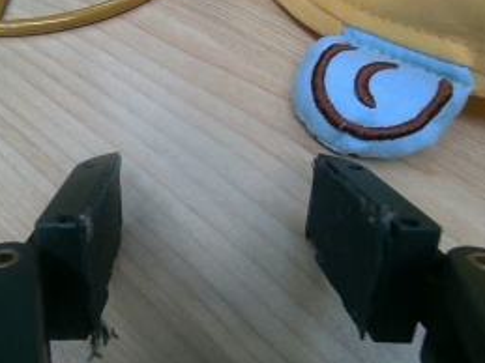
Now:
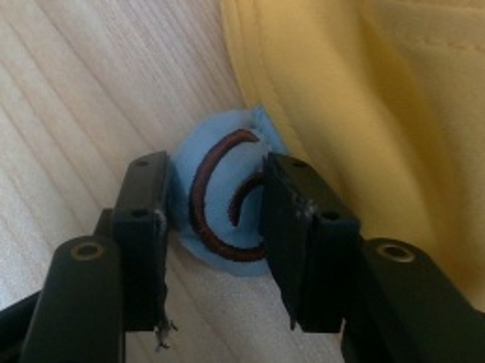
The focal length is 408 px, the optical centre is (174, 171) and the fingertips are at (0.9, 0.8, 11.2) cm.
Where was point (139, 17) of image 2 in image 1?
[229, 23]
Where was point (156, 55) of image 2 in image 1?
[251, 39]
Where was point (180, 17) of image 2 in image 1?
[257, 14]
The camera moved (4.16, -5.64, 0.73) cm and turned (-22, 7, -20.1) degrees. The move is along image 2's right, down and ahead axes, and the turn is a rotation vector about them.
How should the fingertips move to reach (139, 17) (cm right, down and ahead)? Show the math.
Match in image 1: (229, 23)
Lens distortion: small
Corrected for the turn = (229, 23) rotated by (22, -7, 20.1) degrees = (276, -157)
Parallax in y = -157 - 17 = -174 px
Pixels from centre = -157 - 171 = -328 px
Depth = (focal length * move down - pixels from centre * move ahead) / parallax = (408 * (-5.64) - (-328) * 0.73) / (-174) = (-2301.12 - (-239.44)) / (-174) = -2061.68 / (-174) = 11.8 cm
Right of the camera = (x - centre x) * depth / focal length = (139 - 174) * 11.8 / 408 = -1.0 cm
Down from the camera = (y - centre y) * depth / focal length = (17 - 171) * 11.8 / 408 = -4.5 cm
From the fingertips = (right, down, depth) - fingertips = (-1.0, -4.5, 11.8) - (0.9, 0.8, 11.2) = (-1.9, -5.3, 0.6) cm
Would closing now pinch that exact spot? no
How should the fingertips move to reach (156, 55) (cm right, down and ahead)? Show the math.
Match in image 1: (251, 39)
Lens distortion: small
Corrected for the turn = (251, 39) rotated by (22, -7, 20.1) degrees = (291, -124)
Parallax in y = -124 - 55 = -179 px
Pixels from centre = -124 - 171 = -295 px
Depth = (focal length * move down - pixels from centre * move ahead) / parallax = (408 * (-5.64) - (-295) * 0.73) / (-179) = (-2301.12 - (-215.35)) / (-179) = -2085.77 / (-179) = 11.7 cm
Right of the camera = (x - centre x) * depth / focal length = (156 - 174) * 11.7 / 408 = -0.5 cm
Down from the camera = (y - centre y) * depth / focal length = (55 - 171) * 11.7 / 408 = -3.3 cm
From the fingertips = (right, down, depth) - fingertips = (-0.5, -3.3, 11.7) - (0.9, 0.8, 11.2) = (-1.4, -4.1, 0.5) cm
Would closing now pinch that exact spot? no
